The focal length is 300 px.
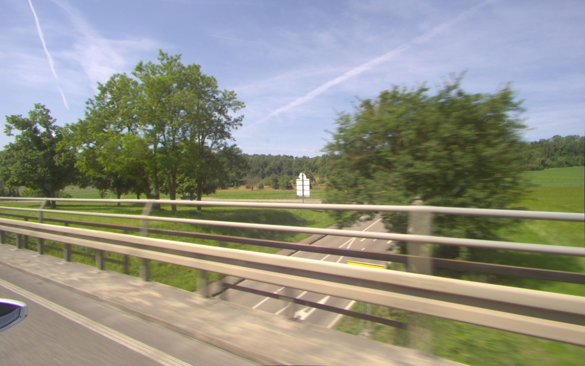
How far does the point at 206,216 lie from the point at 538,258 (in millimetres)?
27792

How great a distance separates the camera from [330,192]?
13214mm

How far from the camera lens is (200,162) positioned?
101ft

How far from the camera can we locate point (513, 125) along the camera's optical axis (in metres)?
10.4

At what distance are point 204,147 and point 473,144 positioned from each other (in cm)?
3107

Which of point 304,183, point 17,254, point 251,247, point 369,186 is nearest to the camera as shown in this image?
point 17,254

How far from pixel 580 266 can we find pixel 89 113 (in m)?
37.5

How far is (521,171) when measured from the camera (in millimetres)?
9921

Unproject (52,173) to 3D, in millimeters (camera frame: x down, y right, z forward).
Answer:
(-1855, -30123, 37431)

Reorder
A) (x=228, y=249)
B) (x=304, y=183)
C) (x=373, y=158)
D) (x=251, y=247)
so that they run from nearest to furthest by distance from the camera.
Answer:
1. (x=373, y=158)
2. (x=228, y=249)
3. (x=251, y=247)
4. (x=304, y=183)

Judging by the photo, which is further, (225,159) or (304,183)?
(304,183)

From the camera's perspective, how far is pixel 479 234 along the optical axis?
15572 millimetres

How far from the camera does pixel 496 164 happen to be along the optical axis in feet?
33.4

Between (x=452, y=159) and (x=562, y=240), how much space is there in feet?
37.1

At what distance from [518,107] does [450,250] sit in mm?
7750

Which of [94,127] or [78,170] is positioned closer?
[94,127]

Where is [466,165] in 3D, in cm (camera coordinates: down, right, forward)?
(-73, 560, 965)

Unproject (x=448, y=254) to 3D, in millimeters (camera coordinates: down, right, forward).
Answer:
(3451, 8501, 16354)

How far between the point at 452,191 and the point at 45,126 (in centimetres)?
4432

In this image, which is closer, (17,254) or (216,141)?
(17,254)

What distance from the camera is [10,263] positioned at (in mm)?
5987

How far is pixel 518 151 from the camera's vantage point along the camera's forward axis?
11244mm

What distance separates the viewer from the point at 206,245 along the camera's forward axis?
25.5m
